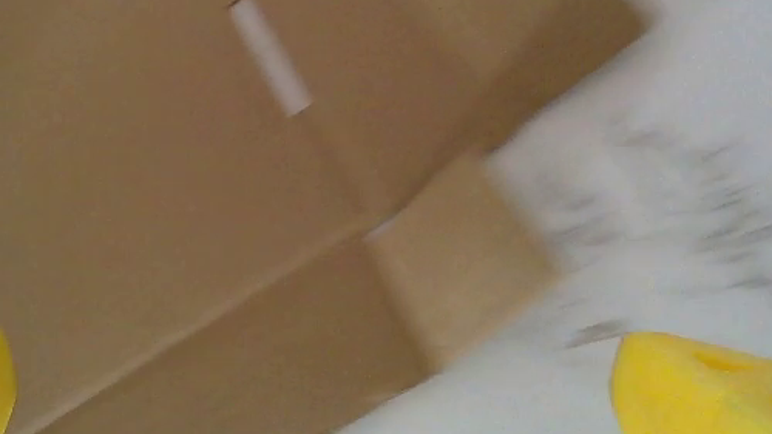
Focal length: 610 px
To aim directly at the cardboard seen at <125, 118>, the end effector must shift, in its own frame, down.
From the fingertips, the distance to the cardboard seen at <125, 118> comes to 17.8 centimetres.
